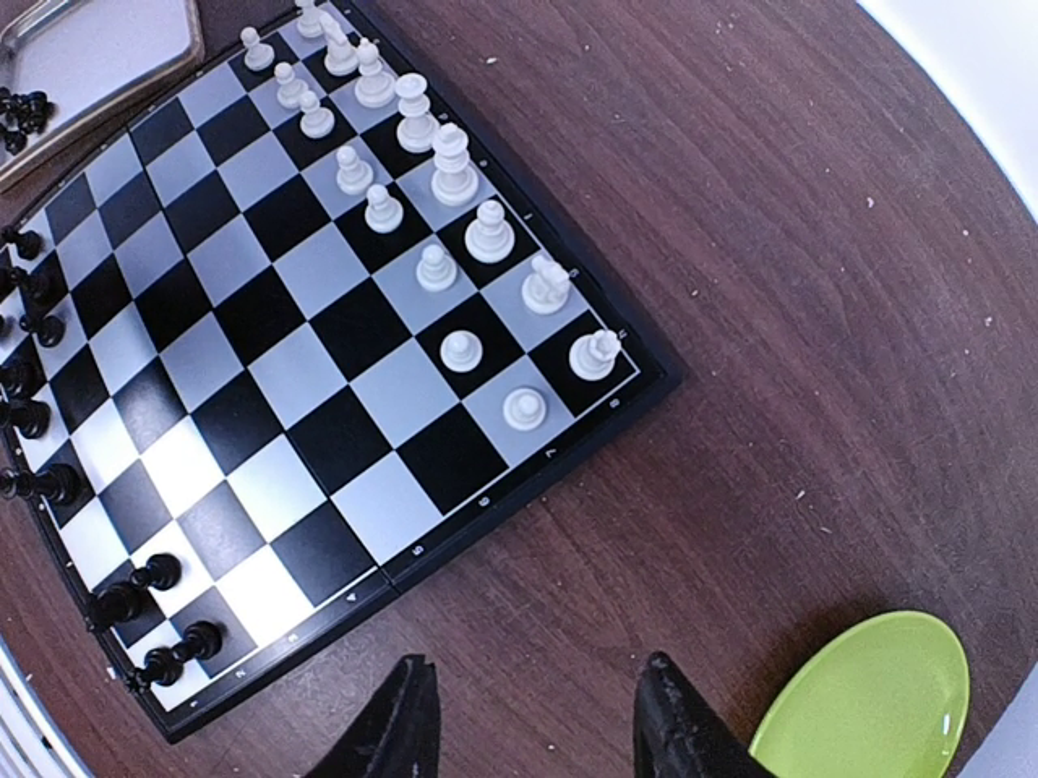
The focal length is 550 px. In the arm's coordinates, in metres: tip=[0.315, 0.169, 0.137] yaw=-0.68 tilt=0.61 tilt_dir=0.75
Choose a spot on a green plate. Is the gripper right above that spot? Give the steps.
Green plate: at (873, 709)
Where the gripper would land: (505, 577)
Gap right in the image ≈ 0.189 m
Gap up in the image ≈ -0.093 m
Image right, in the arm's axes = (cos(yaw), sin(yaw)) = (cos(-0.68), sin(-0.68)) = (0.778, -0.629)
Image up, in the arm's axes = (-sin(yaw), cos(yaw)) = (0.629, 0.778)
Move = gap right × image right + gap up × image up = 0.189 × (0.778, -0.629) + (-0.093) × (0.629, 0.778) = (0.089, -0.191) m
Target = tip + move = (0.315, 0.169) + (0.089, -0.191) = (0.404, -0.022) m
Distance to move = √(0.089² + (-0.191)²) = 0.211 m
Lined up (within 0.02 m)? 0.211 ≥ 0.02, so no
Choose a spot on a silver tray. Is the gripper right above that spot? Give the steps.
Silver tray: at (117, 41)
Where the gripper would land: (505, 577)
Gap right in the image ≈ -0.255 m
Gap up in the image ≈ 0.304 m
Image right, in the arm's axes = (cos(yaw), sin(yaw)) = (cos(-0.68), sin(-0.68)) = (0.778, -0.629)
Image up, in the arm's axes = (-sin(yaw), cos(yaw)) = (0.629, 0.778)
Move = gap right × image right + gap up × image up = -0.255 × (0.778, -0.629) + 0.304 × (0.629, 0.778) = (-0.007, 0.397) m
Target = tip + move = (0.315, 0.169) + (-0.007, 0.397) = (0.308, 0.566) m
Distance to move = √((-0.007)² + 0.397²) = 0.397 m
Lined up (within 0.02 m)? 0.397 ≥ 0.02, so no
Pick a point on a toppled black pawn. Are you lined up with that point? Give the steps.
Toppled black pawn: at (55, 482)
Where the gripper would land: (505, 577)
Gap right in the image ≈ -0.201 m
Gap up in the image ≈ 0.031 m
Image right, in the arm's axes = (cos(yaw), sin(yaw)) = (cos(-0.68), sin(-0.68)) = (0.778, -0.629)
Image up, in the arm's axes = (-sin(yaw), cos(yaw)) = (0.629, 0.778)
Move = gap right × image right + gap up × image up = -0.201 × (0.778, -0.629) + 0.031 × (0.629, 0.778) = (-0.137, 0.151) m
Target = tip + move = (0.315, 0.169) + (-0.137, 0.151) = (0.178, 0.320) m
Distance to move = √((-0.137)² + 0.151²) = 0.204 m
Lined up (within 0.02 m)? 0.204 ≥ 0.02, so no
